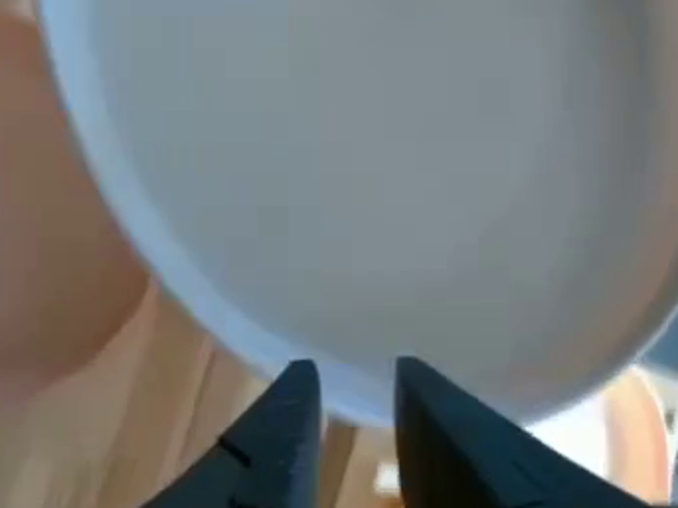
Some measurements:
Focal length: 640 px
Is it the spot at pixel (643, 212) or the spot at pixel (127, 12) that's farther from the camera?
spot at pixel (643, 212)
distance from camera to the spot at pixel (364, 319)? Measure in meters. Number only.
0.15
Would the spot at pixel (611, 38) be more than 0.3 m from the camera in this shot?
No
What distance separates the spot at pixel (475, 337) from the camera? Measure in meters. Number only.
0.16
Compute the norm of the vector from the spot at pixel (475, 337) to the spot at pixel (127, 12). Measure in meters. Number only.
0.11
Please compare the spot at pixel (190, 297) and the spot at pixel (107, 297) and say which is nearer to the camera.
spot at pixel (190, 297)
